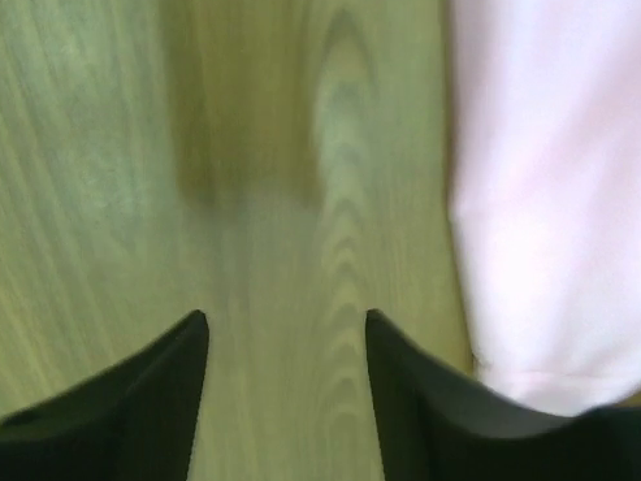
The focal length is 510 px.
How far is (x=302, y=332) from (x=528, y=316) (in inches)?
3.65

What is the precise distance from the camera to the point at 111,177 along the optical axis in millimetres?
160

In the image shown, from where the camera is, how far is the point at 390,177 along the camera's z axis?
0.585 feet

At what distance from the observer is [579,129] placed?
17.2cm

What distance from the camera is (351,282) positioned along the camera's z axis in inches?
7.84

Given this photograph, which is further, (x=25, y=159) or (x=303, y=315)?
(x=303, y=315)

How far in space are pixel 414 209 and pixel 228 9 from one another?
0.09 metres

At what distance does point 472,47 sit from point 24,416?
150 mm

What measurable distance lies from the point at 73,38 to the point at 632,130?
7.02 inches

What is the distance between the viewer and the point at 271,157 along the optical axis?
0.545 ft

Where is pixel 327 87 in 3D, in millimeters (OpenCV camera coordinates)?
(2, -47, 158)

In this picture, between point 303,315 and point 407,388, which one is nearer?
point 407,388

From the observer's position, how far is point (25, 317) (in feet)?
0.59

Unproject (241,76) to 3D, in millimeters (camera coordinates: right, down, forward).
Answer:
(-24, -49, 151)

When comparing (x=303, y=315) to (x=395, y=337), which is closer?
(x=395, y=337)

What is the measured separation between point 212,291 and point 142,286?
25 mm

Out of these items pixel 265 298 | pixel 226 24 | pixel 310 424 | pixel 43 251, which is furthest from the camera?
pixel 310 424

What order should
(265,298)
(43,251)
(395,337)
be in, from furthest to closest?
(265,298) > (43,251) > (395,337)

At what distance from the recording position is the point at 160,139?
0.16 m

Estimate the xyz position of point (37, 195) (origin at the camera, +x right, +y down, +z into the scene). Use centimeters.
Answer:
(-9.0, -1.4, 15.8)

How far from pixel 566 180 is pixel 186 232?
0.13 m

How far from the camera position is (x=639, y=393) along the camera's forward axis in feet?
0.90

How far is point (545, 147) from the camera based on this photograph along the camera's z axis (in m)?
0.17
